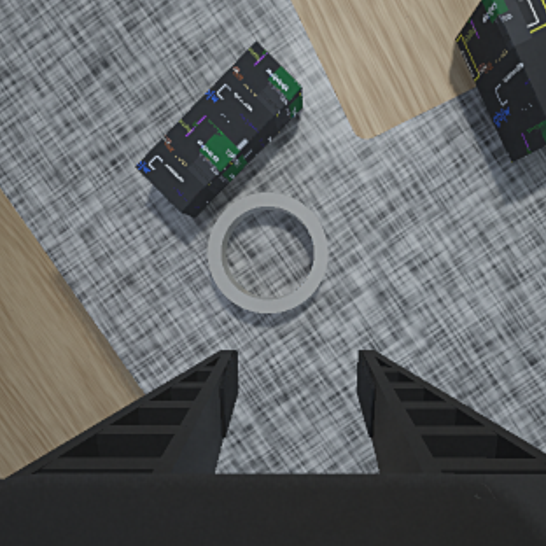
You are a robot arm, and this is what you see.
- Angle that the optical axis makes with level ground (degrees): 85
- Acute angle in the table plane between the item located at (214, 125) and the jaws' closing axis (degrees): 45
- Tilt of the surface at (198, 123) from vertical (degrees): 90
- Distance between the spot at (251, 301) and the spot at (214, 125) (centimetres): 14.0
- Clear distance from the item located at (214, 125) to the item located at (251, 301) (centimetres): 1.9
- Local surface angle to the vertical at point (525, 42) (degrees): 90
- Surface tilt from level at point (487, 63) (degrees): 90
